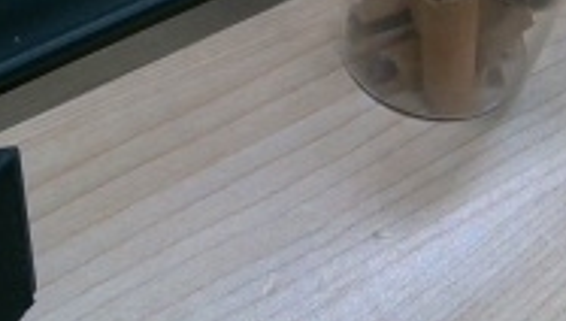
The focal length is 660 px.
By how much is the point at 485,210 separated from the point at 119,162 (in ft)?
0.360

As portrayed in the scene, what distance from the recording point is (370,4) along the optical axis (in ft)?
0.595

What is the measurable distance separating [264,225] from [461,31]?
76 mm

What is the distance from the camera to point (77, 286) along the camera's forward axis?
0.181 meters

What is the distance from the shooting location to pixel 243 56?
0.722ft

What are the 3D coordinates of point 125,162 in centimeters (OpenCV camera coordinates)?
(-4.8, 0.0, 20.0)

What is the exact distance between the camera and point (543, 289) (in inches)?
7.10

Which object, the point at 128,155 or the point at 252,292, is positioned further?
the point at 128,155

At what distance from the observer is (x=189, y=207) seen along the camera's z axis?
19.3 centimetres

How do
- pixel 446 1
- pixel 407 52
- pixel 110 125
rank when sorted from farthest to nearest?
1. pixel 110 125
2. pixel 407 52
3. pixel 446 1

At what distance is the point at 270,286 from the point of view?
0.596 ft

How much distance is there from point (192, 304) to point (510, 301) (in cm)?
8.5

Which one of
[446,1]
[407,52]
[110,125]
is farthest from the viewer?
[110,125]

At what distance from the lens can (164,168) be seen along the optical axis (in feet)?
0.653

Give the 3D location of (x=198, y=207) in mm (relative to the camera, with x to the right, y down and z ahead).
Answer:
(-25, 14, 193)

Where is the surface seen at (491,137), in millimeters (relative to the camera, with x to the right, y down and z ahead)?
(64, -7, 204)

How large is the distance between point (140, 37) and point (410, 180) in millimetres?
103

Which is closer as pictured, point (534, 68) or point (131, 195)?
point (131, 195)

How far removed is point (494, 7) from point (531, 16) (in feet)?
0.043

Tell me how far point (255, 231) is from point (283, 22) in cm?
7.9

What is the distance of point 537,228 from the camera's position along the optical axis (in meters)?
0.189

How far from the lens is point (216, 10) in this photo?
0.230m
